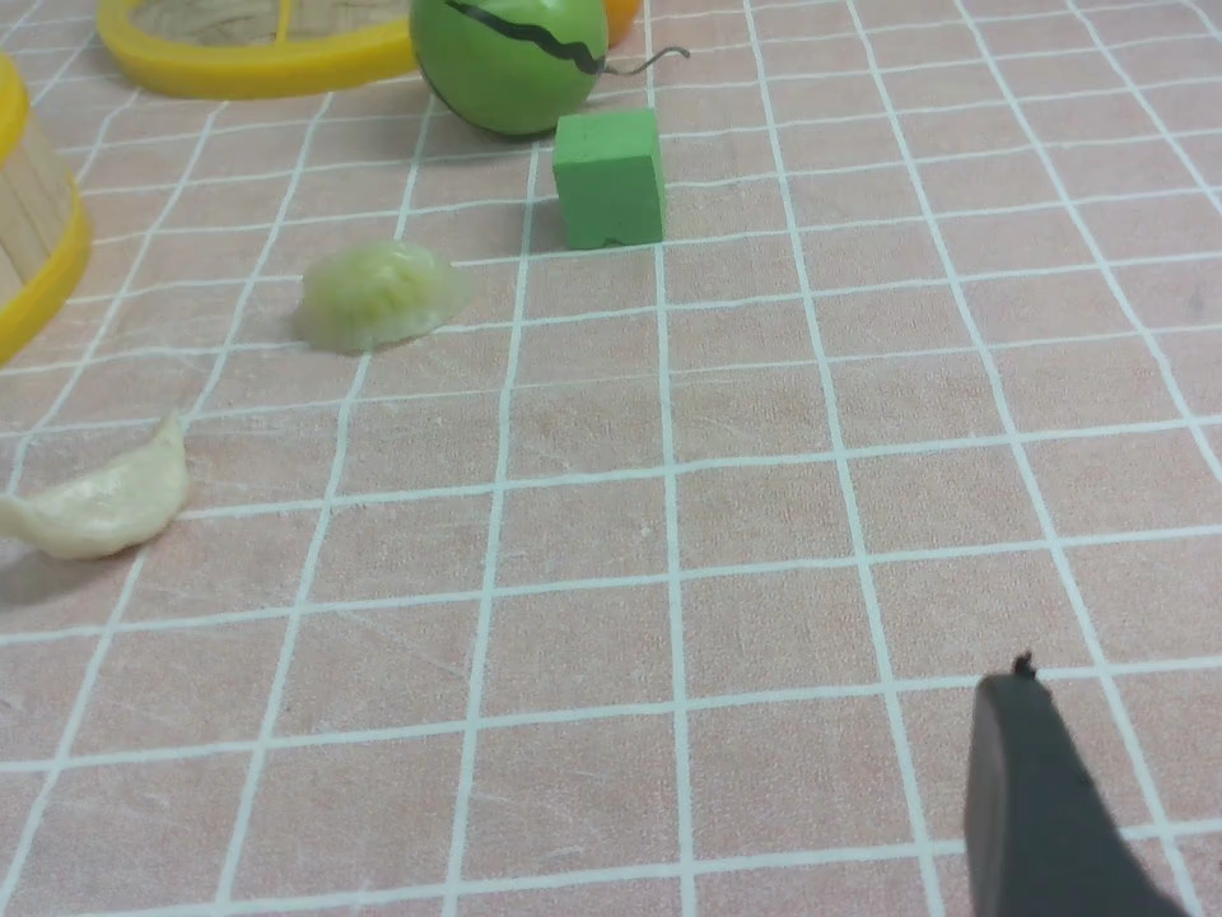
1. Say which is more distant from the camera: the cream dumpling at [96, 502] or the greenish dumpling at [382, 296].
the greenish dumpling
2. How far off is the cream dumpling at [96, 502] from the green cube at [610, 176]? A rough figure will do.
19 cm
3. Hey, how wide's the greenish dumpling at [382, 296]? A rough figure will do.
3 cm
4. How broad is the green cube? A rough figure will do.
3 cm
